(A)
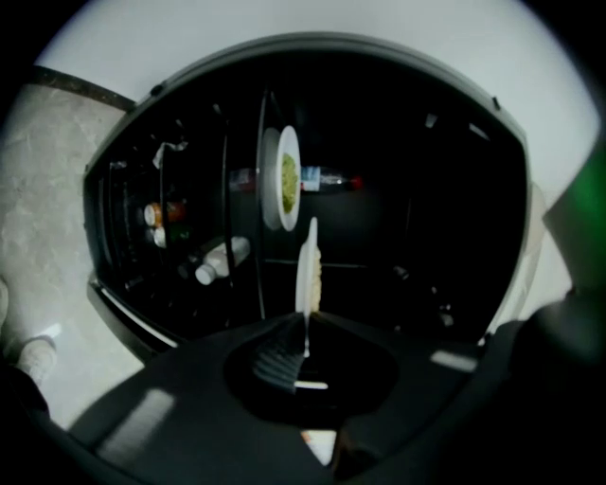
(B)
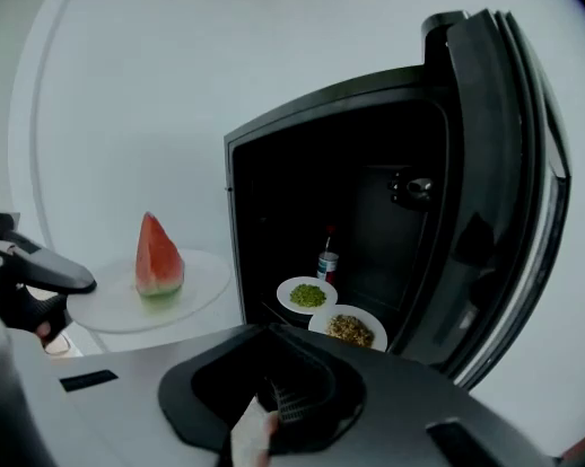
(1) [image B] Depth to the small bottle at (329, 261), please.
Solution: 511 millimetres
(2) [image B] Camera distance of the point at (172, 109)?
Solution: 404 millimetres
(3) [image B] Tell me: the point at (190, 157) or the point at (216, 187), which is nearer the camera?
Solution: the point at (190, 157)
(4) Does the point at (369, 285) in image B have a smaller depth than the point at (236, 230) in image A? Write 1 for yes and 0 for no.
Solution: 0
